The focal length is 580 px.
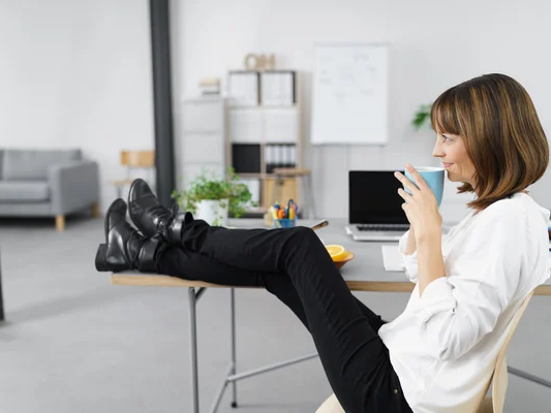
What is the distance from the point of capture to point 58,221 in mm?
5579

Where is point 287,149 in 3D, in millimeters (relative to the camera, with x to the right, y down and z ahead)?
(120, -551, 5597)

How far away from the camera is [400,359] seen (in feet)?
3.95

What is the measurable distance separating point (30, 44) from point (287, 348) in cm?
505

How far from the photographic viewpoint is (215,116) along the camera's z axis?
5499mm

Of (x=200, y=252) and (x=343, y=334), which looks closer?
(x=343, y=334)

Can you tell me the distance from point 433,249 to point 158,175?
509 centimetres

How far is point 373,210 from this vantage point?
2123 millimetres

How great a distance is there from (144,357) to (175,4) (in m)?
4.33

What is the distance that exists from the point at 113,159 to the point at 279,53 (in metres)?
2.15

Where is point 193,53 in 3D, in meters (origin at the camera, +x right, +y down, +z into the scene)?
(-0.84, -1.57, 5.97)

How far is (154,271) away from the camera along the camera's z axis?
61.1 inches

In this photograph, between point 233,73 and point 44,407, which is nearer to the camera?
point 44,407

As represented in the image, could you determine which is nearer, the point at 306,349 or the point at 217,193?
the point at 217,193

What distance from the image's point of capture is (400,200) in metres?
2.08

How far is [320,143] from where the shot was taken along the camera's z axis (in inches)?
216

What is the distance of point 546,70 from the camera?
549 cm

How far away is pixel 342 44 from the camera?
212 inches

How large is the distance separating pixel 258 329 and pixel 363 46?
10.9 ft

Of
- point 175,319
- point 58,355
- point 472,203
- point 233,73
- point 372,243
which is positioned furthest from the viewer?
point 233,73

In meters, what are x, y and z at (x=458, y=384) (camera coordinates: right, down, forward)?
(0.36, 0.35, 1.14)

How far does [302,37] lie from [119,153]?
233 cm

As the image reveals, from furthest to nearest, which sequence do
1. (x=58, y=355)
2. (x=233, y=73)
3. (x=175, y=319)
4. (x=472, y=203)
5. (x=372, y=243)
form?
(x=233, y=73) > (x=175, y=319) > (x=58, y=355) > (x=372, y=243) > (x=472, y=203)
